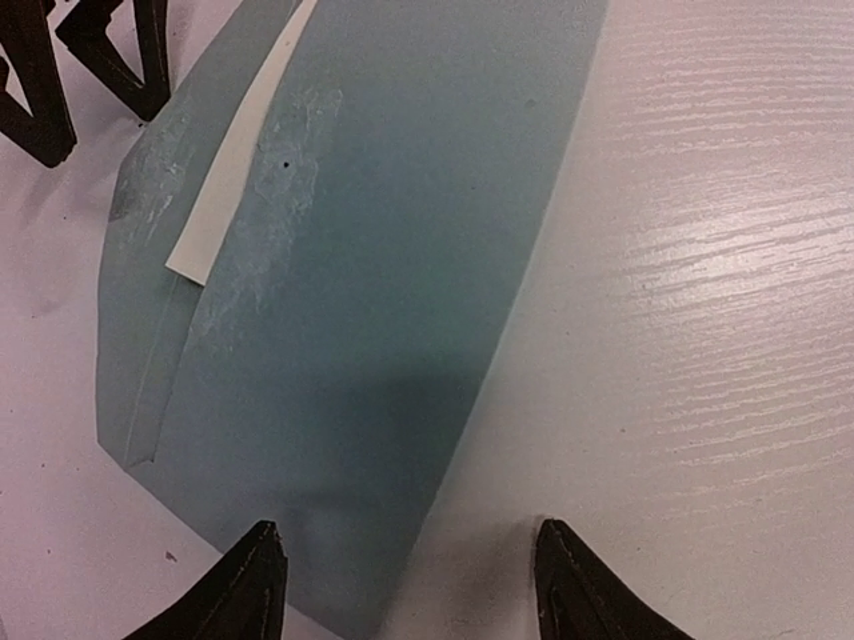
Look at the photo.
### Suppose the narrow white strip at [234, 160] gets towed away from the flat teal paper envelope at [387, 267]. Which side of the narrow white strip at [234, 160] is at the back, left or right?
right

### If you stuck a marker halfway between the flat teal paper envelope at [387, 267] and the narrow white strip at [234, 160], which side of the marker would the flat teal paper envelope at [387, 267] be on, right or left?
right

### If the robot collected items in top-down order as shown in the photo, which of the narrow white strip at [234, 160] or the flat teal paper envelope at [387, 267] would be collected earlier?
the narrow white strip

